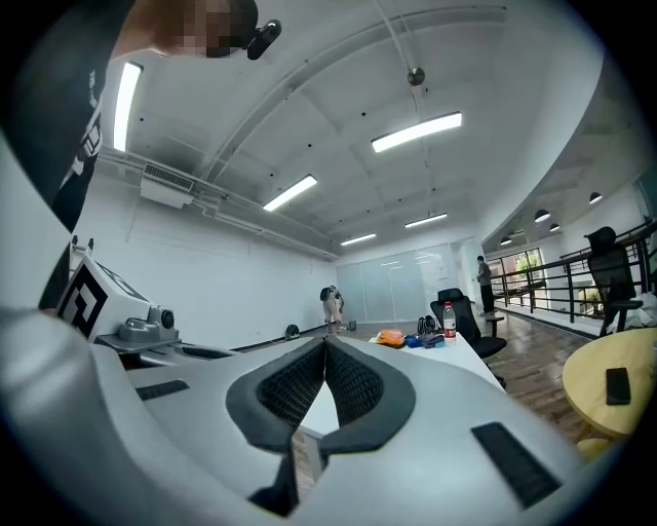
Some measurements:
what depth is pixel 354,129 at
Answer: About 7 feet
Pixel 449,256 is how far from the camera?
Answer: About 14 feet
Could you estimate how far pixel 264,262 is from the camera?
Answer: About 13 feet
